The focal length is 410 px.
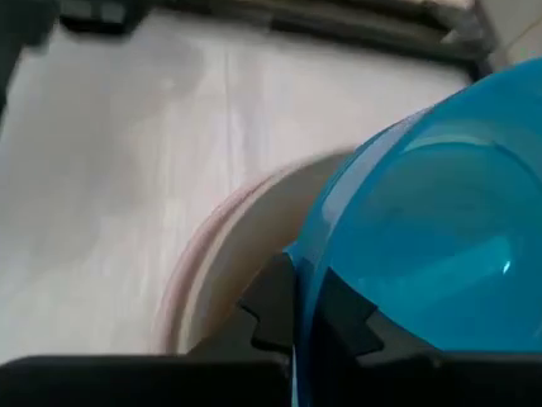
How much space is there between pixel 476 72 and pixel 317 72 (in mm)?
187

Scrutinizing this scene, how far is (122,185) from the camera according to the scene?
0.834ft

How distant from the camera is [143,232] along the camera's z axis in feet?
0.797

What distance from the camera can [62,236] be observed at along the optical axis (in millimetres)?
227

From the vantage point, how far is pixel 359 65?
15.39 inches

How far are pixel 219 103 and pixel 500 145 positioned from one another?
0.221 m

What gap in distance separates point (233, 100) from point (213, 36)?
0.253ft

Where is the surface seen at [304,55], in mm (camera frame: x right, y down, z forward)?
(30, -135, 375)

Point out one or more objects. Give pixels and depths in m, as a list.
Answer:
- teal bowl (480,226): 0.144 m

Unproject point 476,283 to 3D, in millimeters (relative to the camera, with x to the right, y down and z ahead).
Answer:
(73, 29, 150)

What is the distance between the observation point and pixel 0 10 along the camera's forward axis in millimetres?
181

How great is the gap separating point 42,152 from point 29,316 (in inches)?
4.03

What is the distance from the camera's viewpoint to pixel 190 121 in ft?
0.975

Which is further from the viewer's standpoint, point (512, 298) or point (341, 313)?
point (512, 298)

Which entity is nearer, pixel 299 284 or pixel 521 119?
pixel 299 284

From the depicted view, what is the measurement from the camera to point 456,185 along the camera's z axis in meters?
0.136

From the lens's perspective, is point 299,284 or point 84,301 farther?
point 84,301

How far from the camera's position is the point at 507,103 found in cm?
12.0
